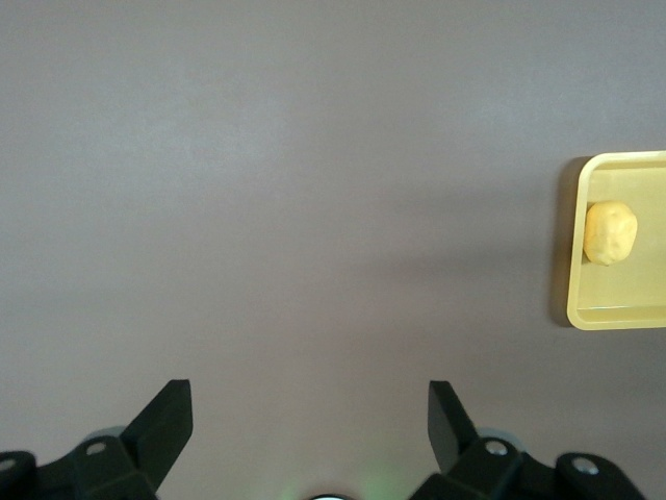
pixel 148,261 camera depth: 609 millimetres
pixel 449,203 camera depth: 589 millimetres
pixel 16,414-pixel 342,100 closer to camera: pixel 342,100
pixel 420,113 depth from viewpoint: 562 millimetres
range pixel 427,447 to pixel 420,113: 535 millimetres
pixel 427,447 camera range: 675 millimetres
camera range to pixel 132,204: 590 millimetres
